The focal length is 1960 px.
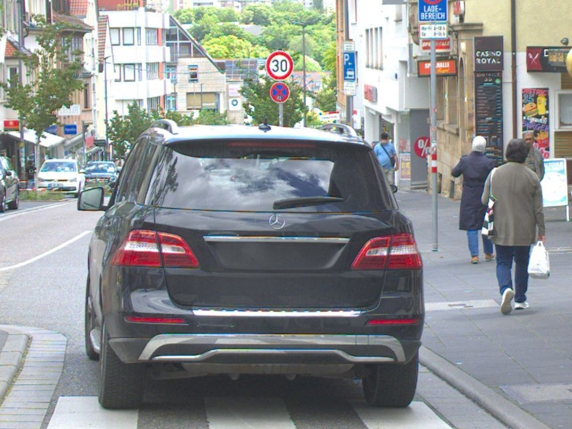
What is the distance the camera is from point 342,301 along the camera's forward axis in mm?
10948

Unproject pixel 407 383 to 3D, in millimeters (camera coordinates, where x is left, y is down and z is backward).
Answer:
(-712, 983, -11501)

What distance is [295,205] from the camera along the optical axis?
36.3 ft

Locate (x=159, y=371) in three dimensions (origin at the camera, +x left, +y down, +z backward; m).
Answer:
(0.70, 0.87, -10.87)

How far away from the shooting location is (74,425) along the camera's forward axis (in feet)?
37.1

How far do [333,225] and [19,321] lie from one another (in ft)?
25.1

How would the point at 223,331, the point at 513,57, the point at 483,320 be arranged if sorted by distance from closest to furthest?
1. the point at 223,331
2. the point at 483,320
3. the point at 513,57

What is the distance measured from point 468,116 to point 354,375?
127 feet

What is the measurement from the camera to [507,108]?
4543 centimetres

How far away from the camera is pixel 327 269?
11.0m

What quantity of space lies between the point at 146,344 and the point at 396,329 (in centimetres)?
139

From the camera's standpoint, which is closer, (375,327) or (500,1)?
(375,327)

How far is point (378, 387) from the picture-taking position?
38.8ft

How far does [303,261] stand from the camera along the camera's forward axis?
10956mm

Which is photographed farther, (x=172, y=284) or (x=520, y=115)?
(x=520, y=115)

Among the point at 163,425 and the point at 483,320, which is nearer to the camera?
the point at 163,425

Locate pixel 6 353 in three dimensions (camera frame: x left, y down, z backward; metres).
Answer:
(2.16, 1.07, -15.20)

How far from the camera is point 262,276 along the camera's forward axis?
10.9m

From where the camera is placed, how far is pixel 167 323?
1081 centimetres

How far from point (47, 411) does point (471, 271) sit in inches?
497

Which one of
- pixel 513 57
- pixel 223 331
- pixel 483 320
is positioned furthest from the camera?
pixel 513 57

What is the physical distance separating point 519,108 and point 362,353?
3501cm

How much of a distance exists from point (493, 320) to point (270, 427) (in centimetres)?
663
